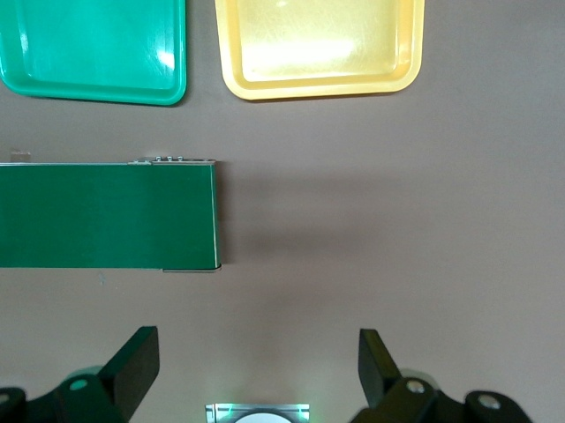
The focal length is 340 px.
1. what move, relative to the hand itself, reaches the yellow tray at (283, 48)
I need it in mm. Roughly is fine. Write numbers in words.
Right thirteen millimetres, up two hundred fifty millimetres, forward three hundred thirty-six millimetres.
